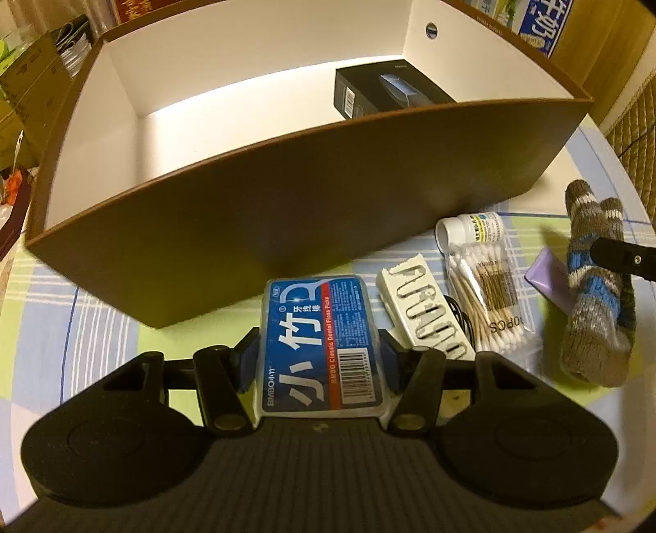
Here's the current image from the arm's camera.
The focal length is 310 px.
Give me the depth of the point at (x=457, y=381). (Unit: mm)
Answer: 89 mm from the camera.
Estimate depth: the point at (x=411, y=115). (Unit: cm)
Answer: 10.0 cm, roughly.
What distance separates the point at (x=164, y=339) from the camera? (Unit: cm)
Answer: The depth is 18.3 cm.
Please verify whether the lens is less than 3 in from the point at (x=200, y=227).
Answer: No
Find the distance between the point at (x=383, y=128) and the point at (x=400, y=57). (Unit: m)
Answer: It's about 0.322 m.
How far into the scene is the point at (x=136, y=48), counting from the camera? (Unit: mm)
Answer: Somewhere near 200 mm.
